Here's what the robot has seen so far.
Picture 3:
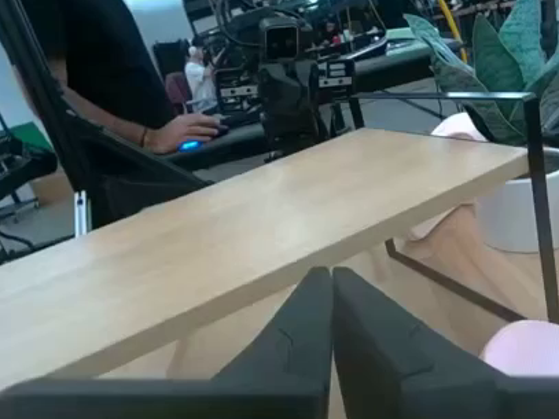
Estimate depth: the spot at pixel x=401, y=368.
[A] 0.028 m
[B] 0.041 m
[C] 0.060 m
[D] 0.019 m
C
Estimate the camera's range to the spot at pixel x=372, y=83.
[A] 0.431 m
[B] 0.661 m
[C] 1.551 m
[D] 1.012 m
D
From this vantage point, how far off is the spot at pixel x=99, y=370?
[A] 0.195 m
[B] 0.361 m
A
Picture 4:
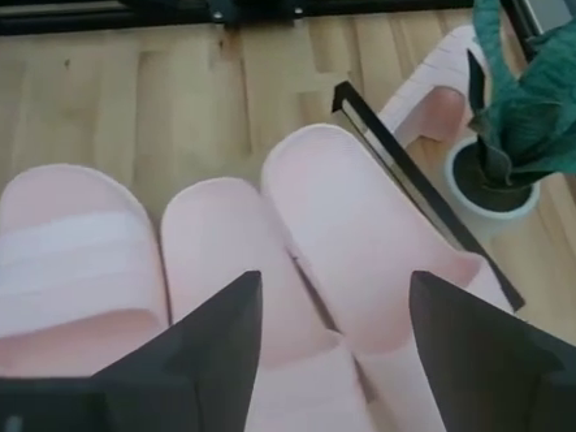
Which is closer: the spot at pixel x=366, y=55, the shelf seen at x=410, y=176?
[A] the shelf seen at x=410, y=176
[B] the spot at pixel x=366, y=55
A
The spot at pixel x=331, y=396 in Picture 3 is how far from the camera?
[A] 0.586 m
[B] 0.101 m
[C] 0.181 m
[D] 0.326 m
D
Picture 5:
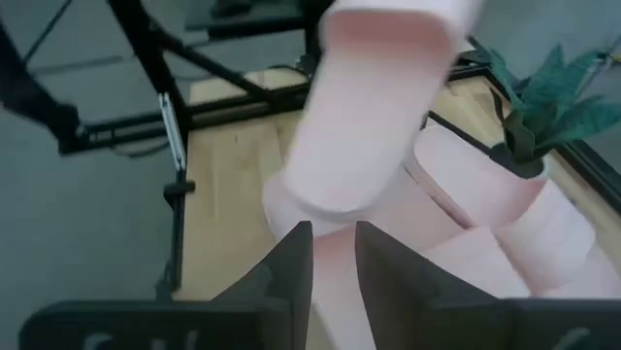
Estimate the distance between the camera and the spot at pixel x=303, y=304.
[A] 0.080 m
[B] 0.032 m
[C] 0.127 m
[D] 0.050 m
A
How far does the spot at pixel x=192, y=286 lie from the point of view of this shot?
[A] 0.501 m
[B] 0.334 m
A
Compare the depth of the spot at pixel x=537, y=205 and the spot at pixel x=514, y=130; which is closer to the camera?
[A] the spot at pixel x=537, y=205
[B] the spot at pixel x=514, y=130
A
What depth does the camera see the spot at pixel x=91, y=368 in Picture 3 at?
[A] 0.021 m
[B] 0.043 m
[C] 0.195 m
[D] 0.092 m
C
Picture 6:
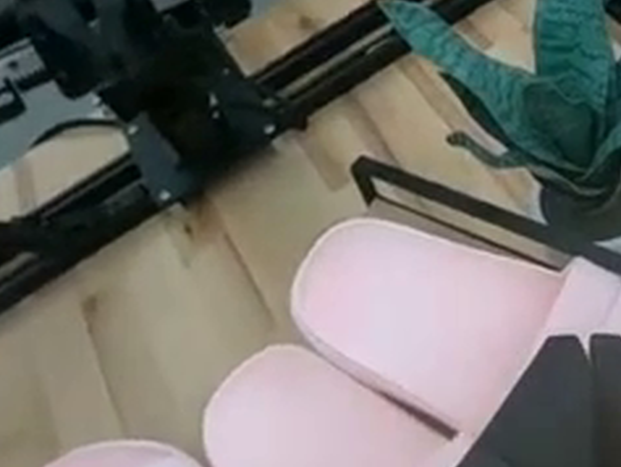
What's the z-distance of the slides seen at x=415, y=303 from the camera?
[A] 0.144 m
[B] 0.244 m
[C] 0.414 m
C
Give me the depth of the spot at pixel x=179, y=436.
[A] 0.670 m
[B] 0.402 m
A
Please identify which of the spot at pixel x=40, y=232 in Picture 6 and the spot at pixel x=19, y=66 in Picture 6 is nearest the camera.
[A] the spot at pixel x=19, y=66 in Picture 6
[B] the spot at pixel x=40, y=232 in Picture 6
A
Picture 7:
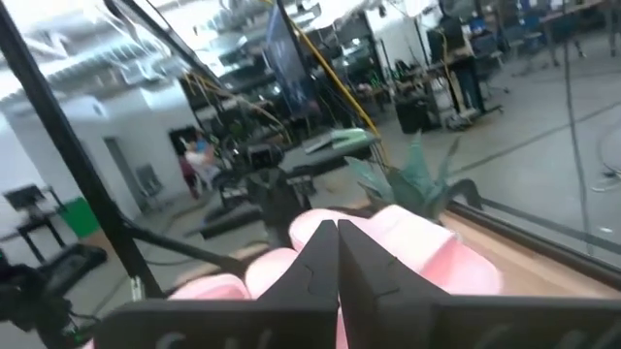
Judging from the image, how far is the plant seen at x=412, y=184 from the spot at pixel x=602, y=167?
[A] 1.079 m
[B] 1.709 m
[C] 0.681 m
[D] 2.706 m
D
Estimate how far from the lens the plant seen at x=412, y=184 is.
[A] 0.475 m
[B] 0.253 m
A
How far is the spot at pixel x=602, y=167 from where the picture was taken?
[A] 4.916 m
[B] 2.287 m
B
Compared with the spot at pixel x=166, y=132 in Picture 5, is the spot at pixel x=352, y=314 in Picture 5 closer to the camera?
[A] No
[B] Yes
B
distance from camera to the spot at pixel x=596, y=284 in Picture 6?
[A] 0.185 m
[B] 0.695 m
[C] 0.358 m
C
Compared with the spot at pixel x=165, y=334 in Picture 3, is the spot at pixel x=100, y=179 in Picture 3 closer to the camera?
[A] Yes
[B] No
B
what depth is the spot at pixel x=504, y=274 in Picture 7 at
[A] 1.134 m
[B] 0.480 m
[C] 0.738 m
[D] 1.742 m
B
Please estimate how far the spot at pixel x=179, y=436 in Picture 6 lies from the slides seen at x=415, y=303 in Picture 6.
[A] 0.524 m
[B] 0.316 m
B
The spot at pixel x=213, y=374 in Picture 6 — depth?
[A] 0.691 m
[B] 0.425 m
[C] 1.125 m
A
